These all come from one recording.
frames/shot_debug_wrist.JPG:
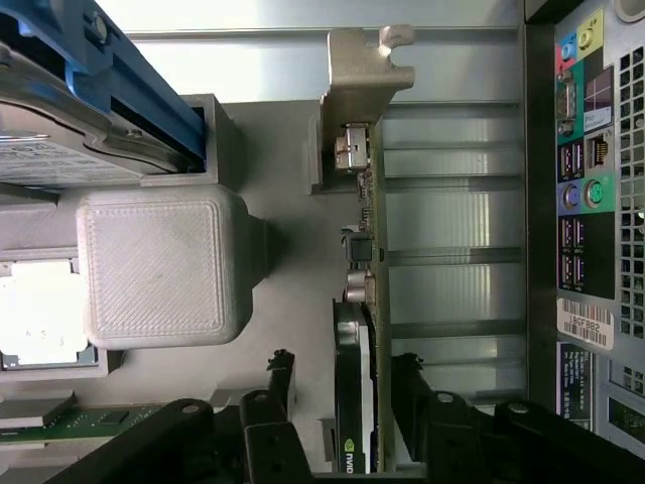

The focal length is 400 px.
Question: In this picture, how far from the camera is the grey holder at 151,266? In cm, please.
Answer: I'd say 6.9 cm.

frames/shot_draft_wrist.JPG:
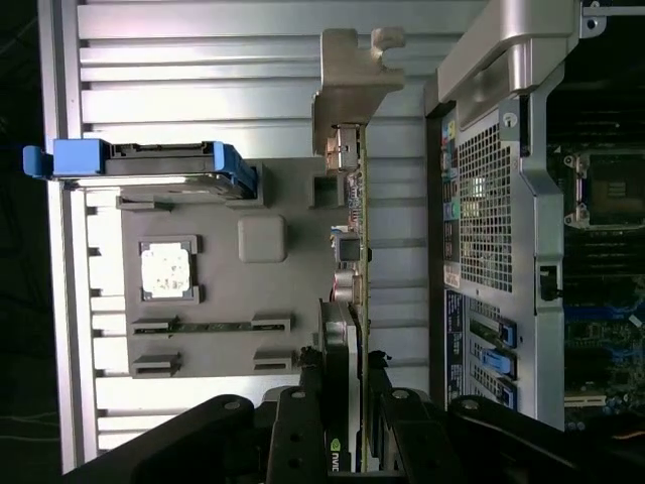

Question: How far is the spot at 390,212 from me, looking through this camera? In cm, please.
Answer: Looks like 38.9 cm.

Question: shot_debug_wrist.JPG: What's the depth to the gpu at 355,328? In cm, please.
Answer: Looks like 14.0 cm.

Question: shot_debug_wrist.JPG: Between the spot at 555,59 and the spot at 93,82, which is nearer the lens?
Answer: I'd say the spot at 93,82.

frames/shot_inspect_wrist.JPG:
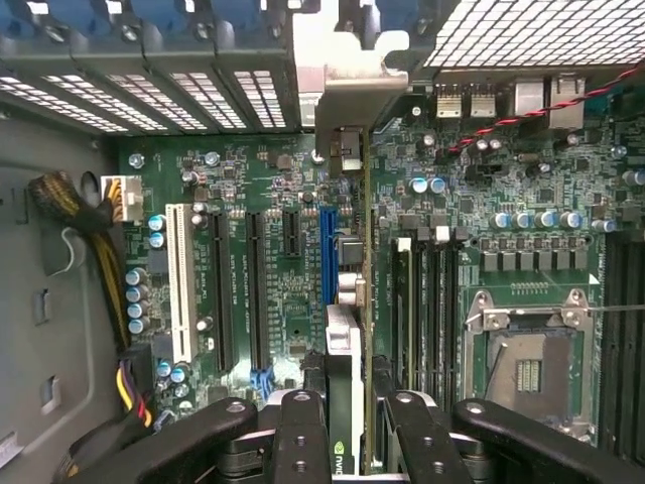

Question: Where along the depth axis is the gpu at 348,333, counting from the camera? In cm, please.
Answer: Roughly 13.8 cm from the viewpoint.

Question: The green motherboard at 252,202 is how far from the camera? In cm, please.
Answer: 22.4 cm.

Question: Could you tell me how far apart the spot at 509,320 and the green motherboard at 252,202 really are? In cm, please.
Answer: It comes to 16.3 cm.

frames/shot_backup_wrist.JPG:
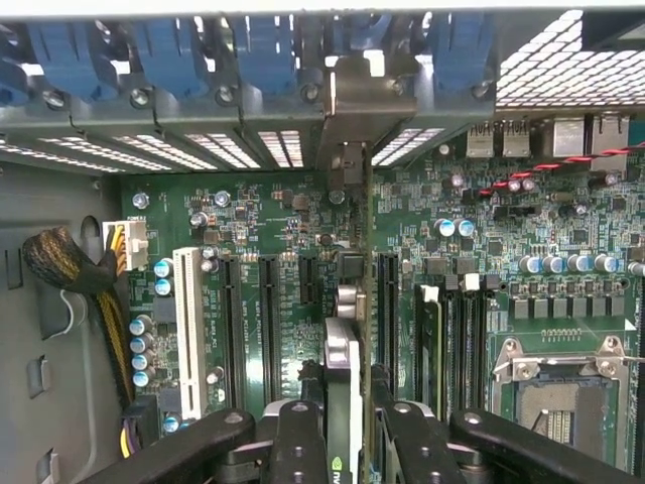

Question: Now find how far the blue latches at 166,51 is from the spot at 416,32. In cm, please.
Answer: Roughly 5.5 cm in a straight line.

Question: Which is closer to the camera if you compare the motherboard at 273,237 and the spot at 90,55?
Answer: Pretty sure it's the spot at 90,55.

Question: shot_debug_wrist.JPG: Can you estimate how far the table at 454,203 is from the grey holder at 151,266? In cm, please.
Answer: 18.2 cm

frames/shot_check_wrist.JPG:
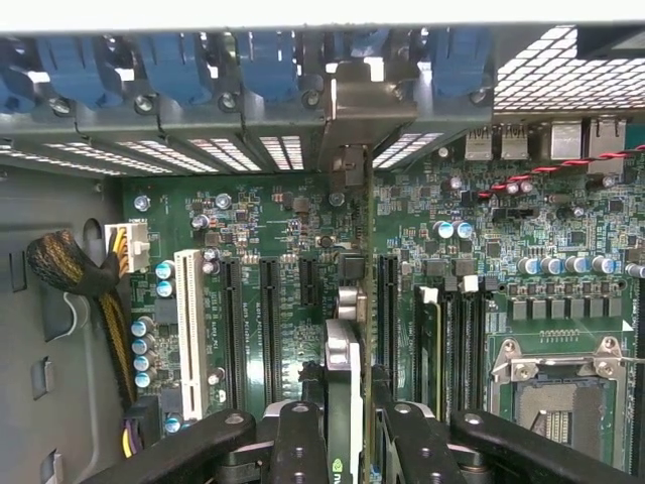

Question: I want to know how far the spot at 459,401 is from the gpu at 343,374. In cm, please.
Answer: About 11.7 cm.

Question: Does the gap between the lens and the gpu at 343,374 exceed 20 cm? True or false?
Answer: false

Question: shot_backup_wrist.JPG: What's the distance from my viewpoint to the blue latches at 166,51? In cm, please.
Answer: It's about 8.1 cm away.

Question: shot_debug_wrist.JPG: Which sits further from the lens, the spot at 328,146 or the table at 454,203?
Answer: The table at 454,203, by depth.

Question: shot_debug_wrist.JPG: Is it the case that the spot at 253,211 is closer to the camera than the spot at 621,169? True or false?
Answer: false

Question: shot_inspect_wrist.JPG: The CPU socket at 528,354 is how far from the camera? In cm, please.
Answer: About 23.1 cm.

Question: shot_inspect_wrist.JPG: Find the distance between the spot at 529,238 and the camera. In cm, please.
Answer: I'd say 22.8 cm.

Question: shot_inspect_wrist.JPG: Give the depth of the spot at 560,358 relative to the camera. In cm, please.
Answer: Looks like 23.2 cm.

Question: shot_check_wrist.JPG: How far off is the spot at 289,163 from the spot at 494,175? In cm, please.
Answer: Just about 11.2 cm.

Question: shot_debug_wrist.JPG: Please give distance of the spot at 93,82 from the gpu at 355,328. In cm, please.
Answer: 10.4 cm or so.

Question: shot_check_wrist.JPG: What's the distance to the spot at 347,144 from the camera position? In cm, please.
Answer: Somewhere near 12.2 cm.

